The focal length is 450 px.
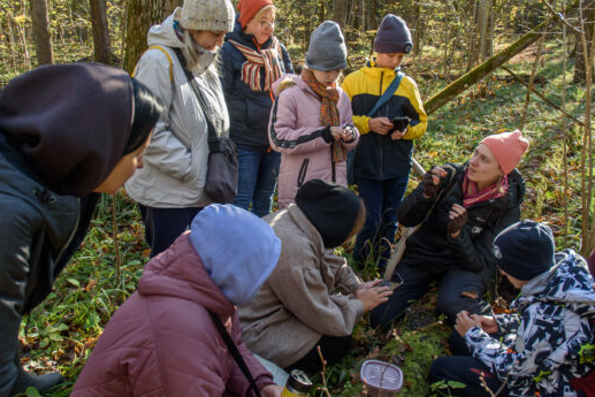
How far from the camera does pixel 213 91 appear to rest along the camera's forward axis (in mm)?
3074

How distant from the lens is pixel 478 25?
10655 millimetres

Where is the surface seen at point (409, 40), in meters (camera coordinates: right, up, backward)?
(0.92, 1.30, -3.73)

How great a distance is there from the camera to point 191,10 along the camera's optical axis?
8.97ft

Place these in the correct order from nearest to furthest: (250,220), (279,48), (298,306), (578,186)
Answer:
(250,220) → (298,306) → (279,48) → (578,186)

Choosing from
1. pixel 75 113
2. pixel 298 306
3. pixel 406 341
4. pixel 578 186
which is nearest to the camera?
pixel 75 113

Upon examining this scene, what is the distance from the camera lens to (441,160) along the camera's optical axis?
22.3 feet

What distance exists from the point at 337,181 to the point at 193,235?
2.09m

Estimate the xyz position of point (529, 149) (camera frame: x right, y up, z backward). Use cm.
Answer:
(358, 76, -695)

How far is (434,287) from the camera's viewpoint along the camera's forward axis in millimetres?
3806

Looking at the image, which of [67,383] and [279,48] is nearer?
[67,383]

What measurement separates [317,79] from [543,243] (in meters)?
2.02

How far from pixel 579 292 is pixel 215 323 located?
1.74 m

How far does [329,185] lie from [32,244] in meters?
1.55

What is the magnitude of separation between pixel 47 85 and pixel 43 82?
0.8 inches

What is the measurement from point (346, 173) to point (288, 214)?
1.49 metres

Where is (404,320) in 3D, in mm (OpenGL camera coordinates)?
(795, -905, -3349)

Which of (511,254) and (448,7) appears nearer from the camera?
(511,254)

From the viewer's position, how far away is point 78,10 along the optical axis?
1701cm

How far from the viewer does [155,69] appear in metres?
2.68

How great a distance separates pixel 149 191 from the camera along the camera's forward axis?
9.41 ft

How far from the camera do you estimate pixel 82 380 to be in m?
1.67

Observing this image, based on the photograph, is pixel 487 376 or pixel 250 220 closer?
pixel 250 220
